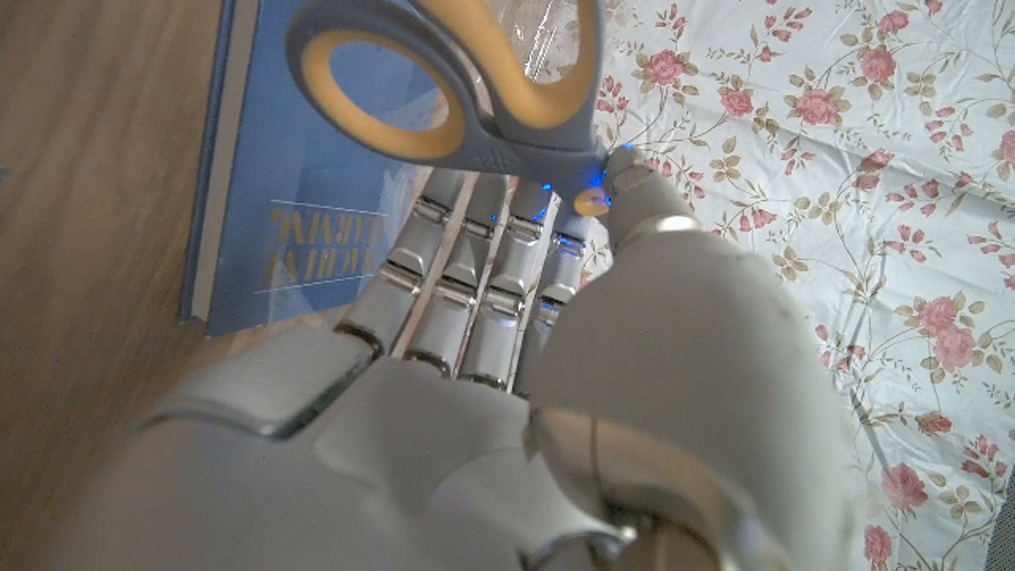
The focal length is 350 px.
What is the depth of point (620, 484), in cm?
5.0
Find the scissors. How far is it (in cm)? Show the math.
Location: (530, 141)
Opposite edges: (316, 107), (593, 107)
Apparent span = 593 − 316 = 277 px
Real span ≈ 7.7 cm
Distance from the camera = focal length × real span / apparent span = 350 × 7.7 / 277 = 9.7 cm
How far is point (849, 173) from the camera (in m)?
0.555
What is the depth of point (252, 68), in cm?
16.3
